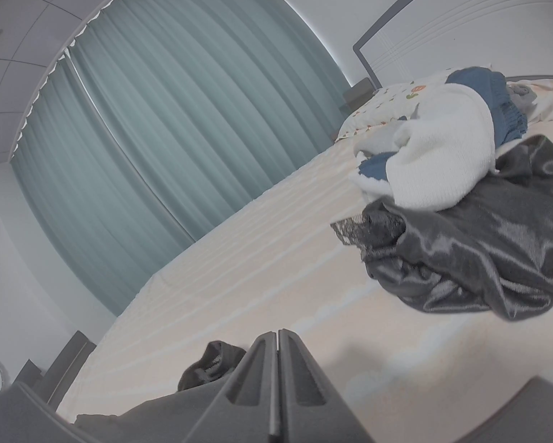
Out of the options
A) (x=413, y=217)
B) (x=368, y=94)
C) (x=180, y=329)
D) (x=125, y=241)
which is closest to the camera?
(x=413, y=217)

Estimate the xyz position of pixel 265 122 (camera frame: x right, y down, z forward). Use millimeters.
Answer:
(-77, -707, 1252)

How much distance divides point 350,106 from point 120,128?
5.833ft

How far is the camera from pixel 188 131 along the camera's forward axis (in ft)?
4.00

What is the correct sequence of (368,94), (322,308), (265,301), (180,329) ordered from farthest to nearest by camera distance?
1. (368,94)
2. (180,329)
3. (265,301)
4. (322,308)

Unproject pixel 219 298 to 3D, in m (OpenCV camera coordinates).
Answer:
(-0.101, 0.135, 0.305)

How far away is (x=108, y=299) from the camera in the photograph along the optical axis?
5.278 ft

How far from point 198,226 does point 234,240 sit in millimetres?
1006

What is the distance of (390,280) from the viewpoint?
12.5cm

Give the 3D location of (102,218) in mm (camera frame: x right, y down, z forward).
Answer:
(-1612, -60, 1337)

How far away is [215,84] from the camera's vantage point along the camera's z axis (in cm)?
113.3

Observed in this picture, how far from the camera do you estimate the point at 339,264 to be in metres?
0.21

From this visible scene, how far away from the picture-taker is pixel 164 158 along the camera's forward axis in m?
1.26

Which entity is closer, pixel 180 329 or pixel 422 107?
pixel 422 107

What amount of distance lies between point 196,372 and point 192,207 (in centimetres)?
140.5

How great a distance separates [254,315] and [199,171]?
1.32 metres

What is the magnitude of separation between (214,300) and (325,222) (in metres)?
0.24

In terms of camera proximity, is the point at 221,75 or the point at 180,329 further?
the point at 221,75

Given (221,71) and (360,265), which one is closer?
(360,265)

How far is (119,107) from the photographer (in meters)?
1.08

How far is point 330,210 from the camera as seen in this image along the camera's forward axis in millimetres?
340

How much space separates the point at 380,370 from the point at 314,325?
0.07 meters

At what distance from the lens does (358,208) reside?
0.28 meters
